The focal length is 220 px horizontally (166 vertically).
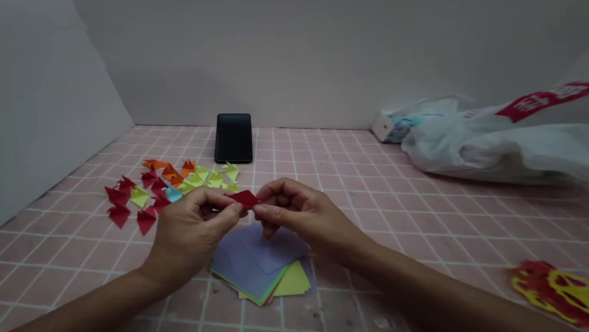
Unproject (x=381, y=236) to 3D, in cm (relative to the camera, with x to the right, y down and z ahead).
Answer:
(11.2, 13.0, 34.5)

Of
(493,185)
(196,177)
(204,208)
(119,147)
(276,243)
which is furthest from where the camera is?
(493,185)

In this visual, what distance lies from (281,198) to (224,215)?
8.0 centimetres

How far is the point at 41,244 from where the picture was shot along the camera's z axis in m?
0.225

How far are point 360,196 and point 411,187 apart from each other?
0.106 meters

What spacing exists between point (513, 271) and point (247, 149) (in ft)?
1.403

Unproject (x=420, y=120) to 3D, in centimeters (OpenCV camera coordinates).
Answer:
(25.0, -12.5, 54.8)

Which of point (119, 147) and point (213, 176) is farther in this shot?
point (119, 147)

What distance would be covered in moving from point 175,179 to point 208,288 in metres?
0.224

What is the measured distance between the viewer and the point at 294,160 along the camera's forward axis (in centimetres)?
47.7

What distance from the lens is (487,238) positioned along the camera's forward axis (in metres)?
0.378

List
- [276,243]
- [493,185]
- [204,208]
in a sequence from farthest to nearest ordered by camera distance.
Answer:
1. [493,185]
2. [276,243]
3. [204,208]

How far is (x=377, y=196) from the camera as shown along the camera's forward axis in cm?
41.8

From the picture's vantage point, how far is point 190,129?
0.538 metres

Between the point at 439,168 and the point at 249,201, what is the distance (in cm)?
37.3

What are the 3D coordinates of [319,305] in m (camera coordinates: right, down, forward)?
(0.023, 0.195, 0.246)

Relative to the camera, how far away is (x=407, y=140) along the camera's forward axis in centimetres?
55.1

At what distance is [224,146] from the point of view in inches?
17.63

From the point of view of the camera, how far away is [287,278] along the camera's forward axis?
0.257m

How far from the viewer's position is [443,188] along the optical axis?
0.467 meters

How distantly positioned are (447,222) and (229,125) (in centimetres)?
43.7

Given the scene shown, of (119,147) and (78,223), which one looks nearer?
(78,223)
